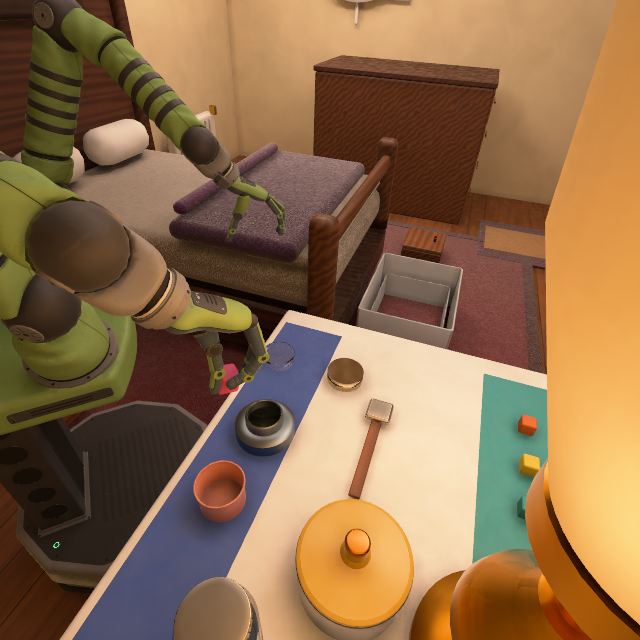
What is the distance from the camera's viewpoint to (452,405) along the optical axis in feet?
3.00

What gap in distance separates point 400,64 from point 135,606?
387.5 centimetres

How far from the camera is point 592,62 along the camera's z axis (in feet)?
10.75

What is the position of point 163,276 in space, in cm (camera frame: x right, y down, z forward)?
(-14.9, -4.1, 39.0)

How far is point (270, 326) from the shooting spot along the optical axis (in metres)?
1.95

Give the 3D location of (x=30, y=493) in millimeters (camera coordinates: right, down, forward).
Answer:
(-785, 471, 1113)

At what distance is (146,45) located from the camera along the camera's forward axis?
3.13 m

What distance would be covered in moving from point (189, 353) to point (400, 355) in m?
1.46

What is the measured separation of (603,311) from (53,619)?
1.74m

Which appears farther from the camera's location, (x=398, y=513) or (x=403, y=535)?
(x=398, y=513)

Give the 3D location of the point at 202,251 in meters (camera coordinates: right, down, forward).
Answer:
(-0.553, -0.322, 1.932)

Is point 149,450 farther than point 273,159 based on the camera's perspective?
No

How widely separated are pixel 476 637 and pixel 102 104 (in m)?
3.20

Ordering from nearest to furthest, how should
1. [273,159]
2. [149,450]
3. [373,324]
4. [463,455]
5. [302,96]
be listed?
1. [463,455]
2. [149,450]
3. [373,324]
4. [273,159]
5. [302,96]

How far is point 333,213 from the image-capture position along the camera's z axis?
83.19 inches

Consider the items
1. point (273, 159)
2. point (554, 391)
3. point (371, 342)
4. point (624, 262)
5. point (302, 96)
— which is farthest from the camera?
point (302, 96)

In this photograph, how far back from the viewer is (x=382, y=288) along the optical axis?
8.245ft

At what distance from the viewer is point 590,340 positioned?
164 mm

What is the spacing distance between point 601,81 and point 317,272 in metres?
1.53

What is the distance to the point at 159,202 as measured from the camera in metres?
2.28

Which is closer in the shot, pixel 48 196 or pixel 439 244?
pixel 48 196

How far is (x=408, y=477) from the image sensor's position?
0.78m

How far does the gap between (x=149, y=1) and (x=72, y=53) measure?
2.91m
